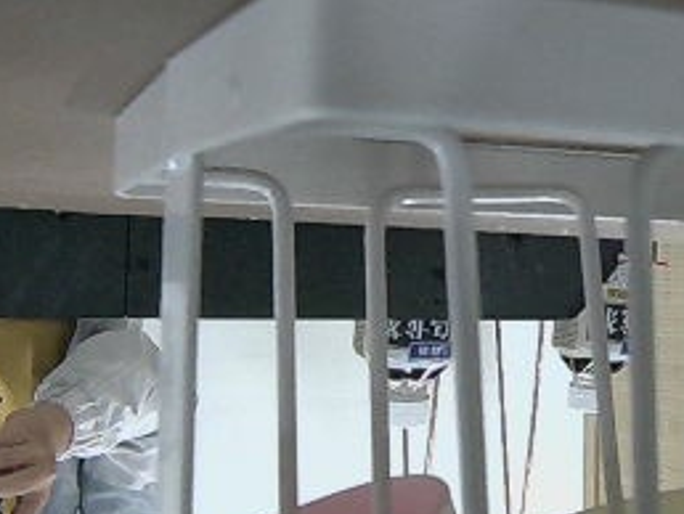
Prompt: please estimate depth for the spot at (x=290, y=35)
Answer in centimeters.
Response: 11.9 centimeters.

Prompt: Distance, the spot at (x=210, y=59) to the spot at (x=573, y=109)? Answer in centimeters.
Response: 4.8 centimeters.

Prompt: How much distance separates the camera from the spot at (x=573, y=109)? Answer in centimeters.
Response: 11.9 centimeters.

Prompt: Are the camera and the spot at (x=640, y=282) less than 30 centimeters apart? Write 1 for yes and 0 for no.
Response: 1

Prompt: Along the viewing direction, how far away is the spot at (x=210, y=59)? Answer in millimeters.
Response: 148 millimeters.

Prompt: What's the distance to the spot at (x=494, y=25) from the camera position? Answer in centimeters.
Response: 11.6 centimeters.

